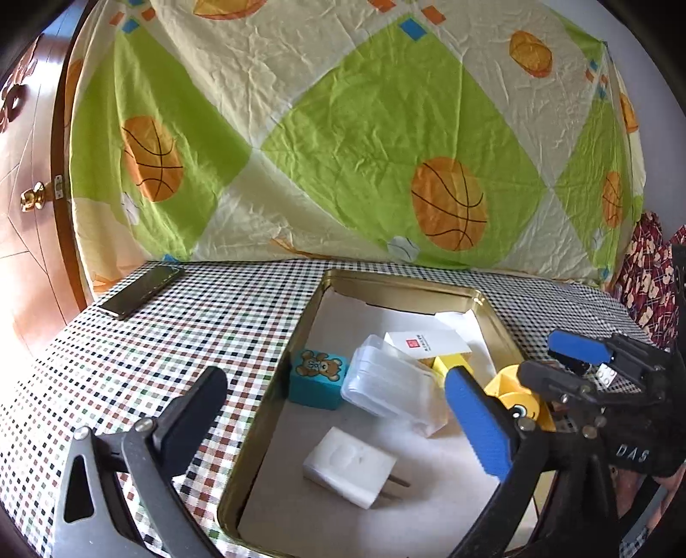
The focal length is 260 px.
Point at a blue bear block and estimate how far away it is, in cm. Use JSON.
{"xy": [317, 378], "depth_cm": 17.7}
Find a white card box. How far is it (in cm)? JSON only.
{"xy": [429, 346], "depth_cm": 22.5}
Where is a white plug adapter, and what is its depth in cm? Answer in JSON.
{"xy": [350, 466], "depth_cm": 12.6}
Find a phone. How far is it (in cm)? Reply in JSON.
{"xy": [142, 290], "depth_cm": 32.7}
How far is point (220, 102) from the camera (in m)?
0.298
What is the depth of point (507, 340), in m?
0.208
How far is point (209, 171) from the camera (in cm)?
35.4
